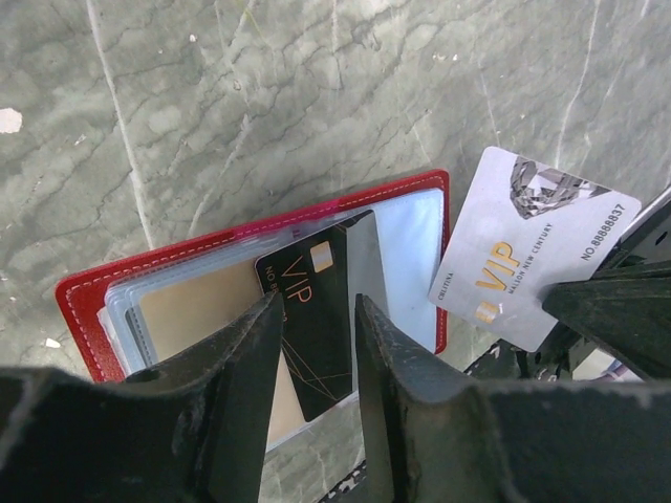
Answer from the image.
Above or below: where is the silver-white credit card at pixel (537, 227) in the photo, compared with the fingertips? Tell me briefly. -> The silver-white credit card at pixel (537, 227) appears above the fingertips in the photo.
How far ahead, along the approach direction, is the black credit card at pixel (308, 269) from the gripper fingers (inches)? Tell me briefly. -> The black credit card at pixel (308, 269): 0.6 in.
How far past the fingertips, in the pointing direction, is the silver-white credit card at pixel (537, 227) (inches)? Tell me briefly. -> The silver-white credit card at pixel (537, 227): 1.0 in.
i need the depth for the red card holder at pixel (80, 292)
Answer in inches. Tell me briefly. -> I'd estimate 5.0 in.
